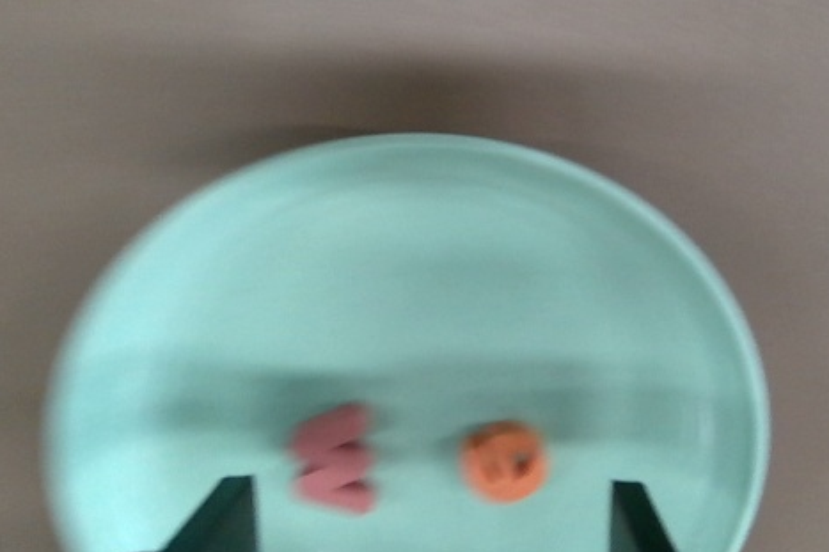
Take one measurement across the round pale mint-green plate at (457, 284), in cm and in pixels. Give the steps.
Physical size ≈ 19.4 cm
Edge pixels: (50, 405), (765, 405)
Size in pixels = 765 − 50 = 715 px
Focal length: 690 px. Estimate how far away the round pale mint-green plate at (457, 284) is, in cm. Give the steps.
Distance = focal length × physical size / size in pixels = 690 × 19.4 / 715 = 18.7 cm
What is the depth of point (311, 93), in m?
0.187
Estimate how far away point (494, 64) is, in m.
0.188
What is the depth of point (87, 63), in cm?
18.1
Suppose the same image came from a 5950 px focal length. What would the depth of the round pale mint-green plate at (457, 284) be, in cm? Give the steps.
Distance = focal length × physical size / size in pixels = 5950 × 19.4 / 715 = 161.4 cm
